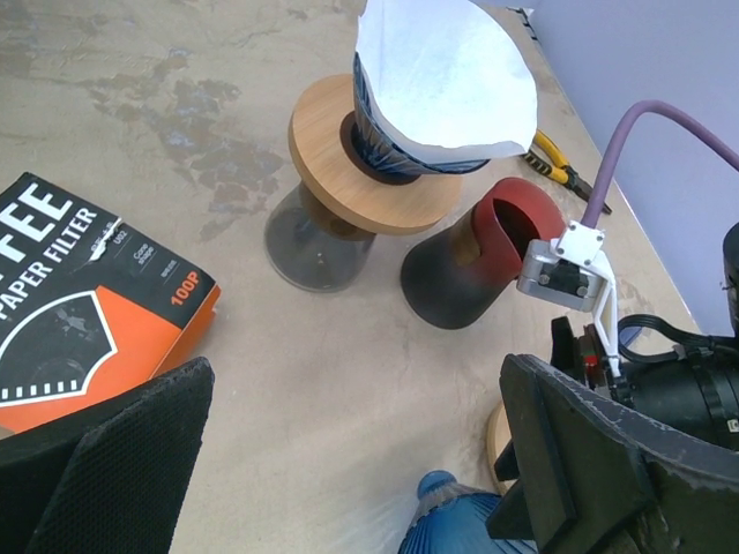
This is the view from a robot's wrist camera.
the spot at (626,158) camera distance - 72.8 cm
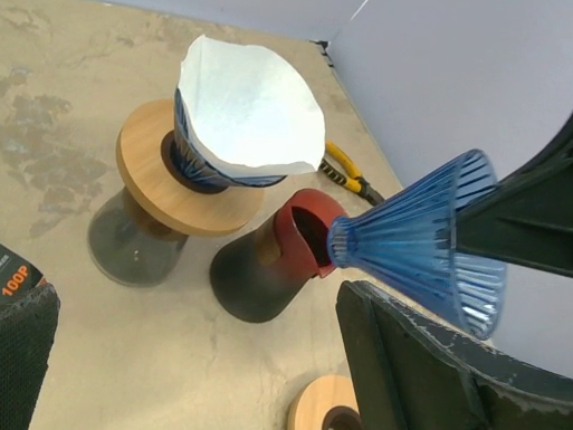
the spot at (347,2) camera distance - 87.2 cm
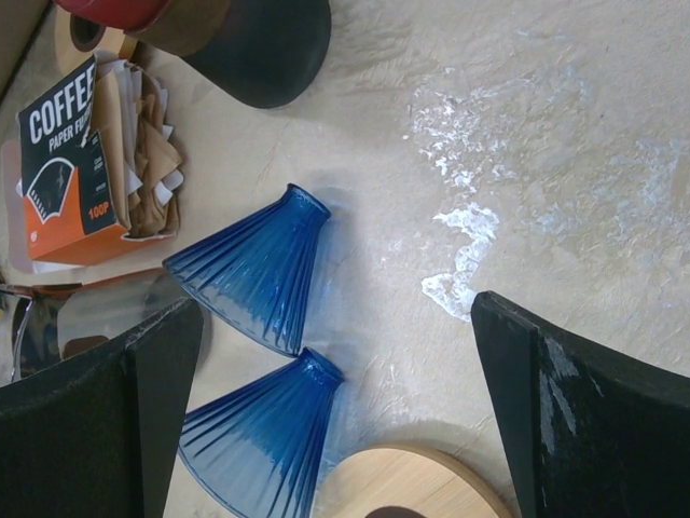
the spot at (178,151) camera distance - 37.3 cm
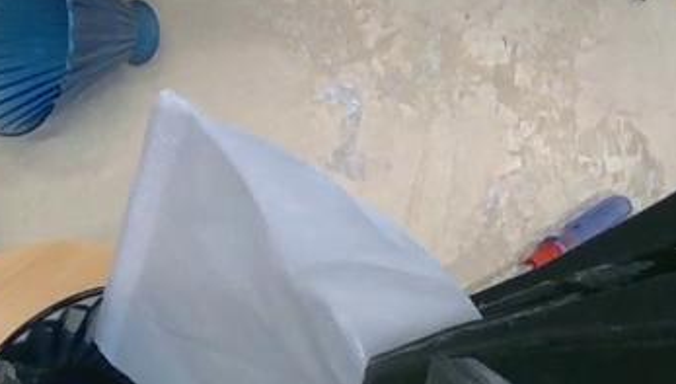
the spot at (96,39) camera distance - 35.5 cm
